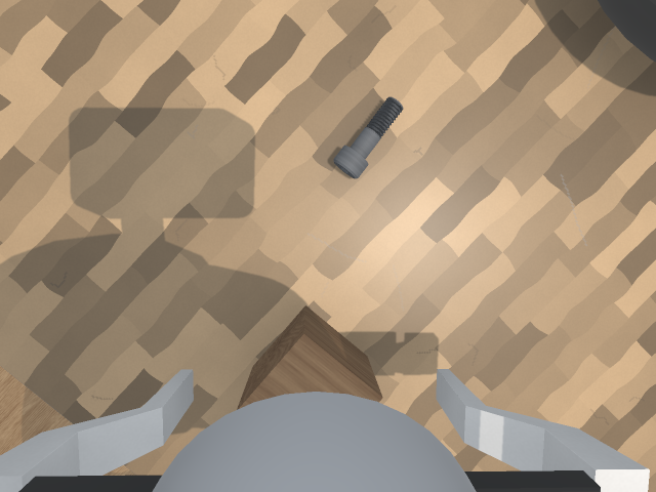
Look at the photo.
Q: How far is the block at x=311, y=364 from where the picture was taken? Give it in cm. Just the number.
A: 12.3
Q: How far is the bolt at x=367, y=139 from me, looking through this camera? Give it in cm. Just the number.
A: 14.1
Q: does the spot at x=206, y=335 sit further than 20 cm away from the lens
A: No
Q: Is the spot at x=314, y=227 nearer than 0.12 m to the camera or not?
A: No
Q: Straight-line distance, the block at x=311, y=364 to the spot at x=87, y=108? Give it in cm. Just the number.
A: 13.2
